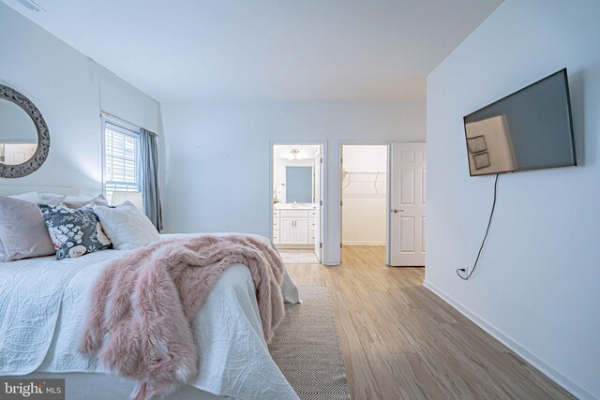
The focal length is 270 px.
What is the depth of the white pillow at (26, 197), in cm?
217.4
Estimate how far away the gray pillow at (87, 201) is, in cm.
233.5
